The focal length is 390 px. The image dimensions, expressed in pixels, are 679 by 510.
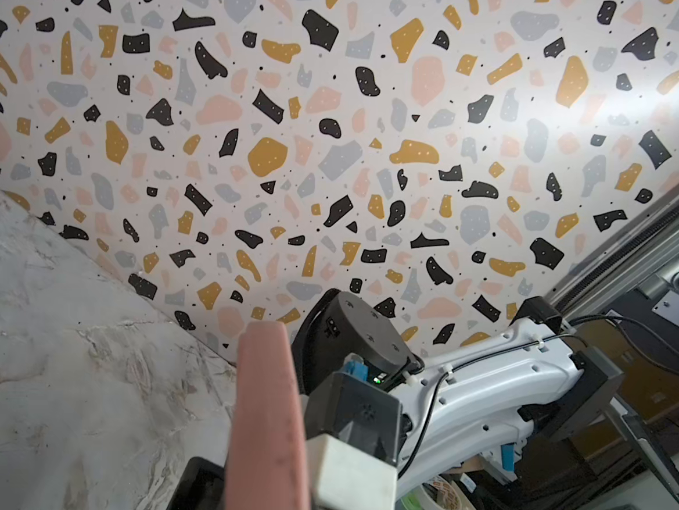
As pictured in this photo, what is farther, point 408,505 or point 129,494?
point 408,505

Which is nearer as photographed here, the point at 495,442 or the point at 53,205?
the point at 495,442

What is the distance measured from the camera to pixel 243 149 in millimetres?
635

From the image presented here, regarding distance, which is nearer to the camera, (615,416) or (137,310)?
(137,310)

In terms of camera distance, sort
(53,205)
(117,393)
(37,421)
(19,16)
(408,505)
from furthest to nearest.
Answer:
(408,505)
(53,205)
(19,16)
(117,393)
(37,421)

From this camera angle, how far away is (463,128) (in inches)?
26.53

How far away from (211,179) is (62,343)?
0.33m

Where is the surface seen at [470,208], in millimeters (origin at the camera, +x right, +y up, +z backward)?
(206, 69, -711)

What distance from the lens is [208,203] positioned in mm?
653

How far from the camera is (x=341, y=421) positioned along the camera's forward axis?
0.14 m

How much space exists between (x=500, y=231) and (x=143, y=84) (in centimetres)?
62.7

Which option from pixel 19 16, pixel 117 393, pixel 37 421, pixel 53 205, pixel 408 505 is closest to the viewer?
pixel 37 421

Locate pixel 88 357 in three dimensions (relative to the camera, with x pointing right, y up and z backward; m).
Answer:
(-0.326, -0.125, -0.450)

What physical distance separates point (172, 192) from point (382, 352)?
0.53 m

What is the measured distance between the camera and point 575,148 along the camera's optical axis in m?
0.70

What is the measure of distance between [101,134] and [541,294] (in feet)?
2.60

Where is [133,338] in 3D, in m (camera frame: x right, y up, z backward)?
(-0.309, -0.118, -0.535)

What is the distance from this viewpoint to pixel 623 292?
720mm

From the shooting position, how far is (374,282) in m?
0.73

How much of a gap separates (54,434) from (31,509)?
0.242 ft

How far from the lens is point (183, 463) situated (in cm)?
45.5

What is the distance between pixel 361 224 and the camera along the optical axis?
0.70 metres

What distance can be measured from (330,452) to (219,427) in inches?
19.01
